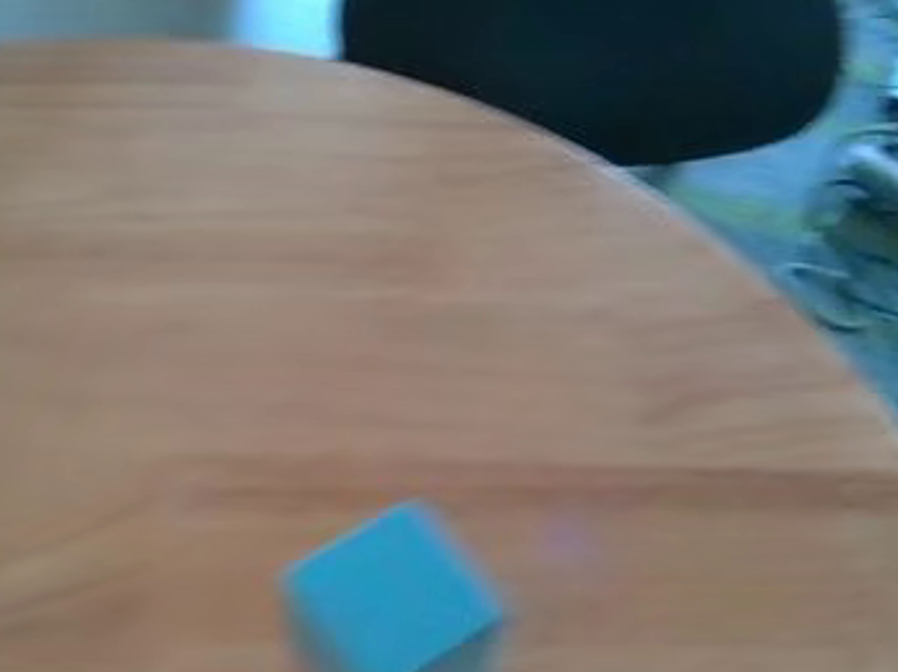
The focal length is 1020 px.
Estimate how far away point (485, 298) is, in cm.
36.1
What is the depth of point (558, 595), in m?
0.289
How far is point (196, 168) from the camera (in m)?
0.406
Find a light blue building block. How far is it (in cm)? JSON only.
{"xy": [396, 618], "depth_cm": 18.7}
